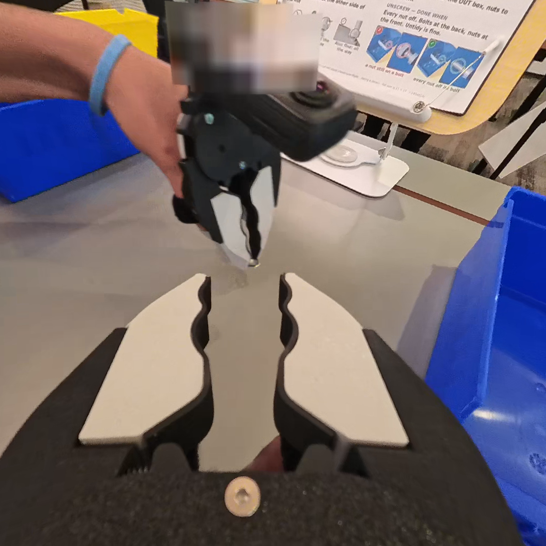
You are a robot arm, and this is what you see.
Q: Is the surface at x=436, y=35 set back farther from the camera than the surface at x=325, y=317?
A: No B: Yes
A: B: Yes
Q: How far is the surface at x=416, y=329 beyond the surface at x=240, y=168 as seen from the camera?
A: 0.13 metres B: 0.09 metres
A: B: 0.09 metres
Q: Would the surface at x=454, y=247 be more than 0.6 metres from the camera in this shot?
A: Yes B: No
A: B: No
Q: Distance from the surface at x=325, y=317 to the surface at x=524, y=315?
A: 0.22 metres B: 0.13 metres C: 0.36 metres
A: C: 0.36 metres
Q: Does the surface at x=437, y=371 sit beyond the 0.2 metres mark from the camera?
A: Yes B: No
A: A: Yes
Q: The surface at x=524, y=315 is how far from the camera?
A: 0.73 metres B: 0.35 metres C: 0.17 metres
A: B: 0.35 metres
